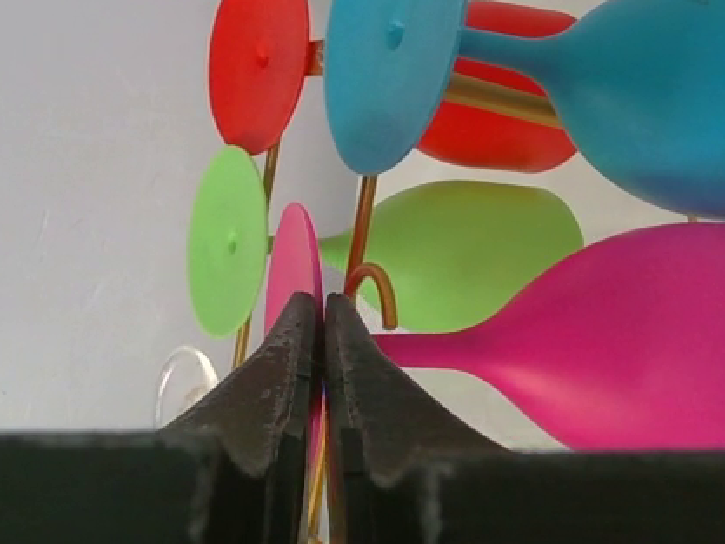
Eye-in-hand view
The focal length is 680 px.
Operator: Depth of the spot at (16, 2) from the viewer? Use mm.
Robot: The spot at (16, 2) sits about 625 mm away.
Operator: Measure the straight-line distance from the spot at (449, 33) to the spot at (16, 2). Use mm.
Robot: Around 635 mm.
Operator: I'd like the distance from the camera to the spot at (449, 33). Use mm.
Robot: Close to 142 mm.
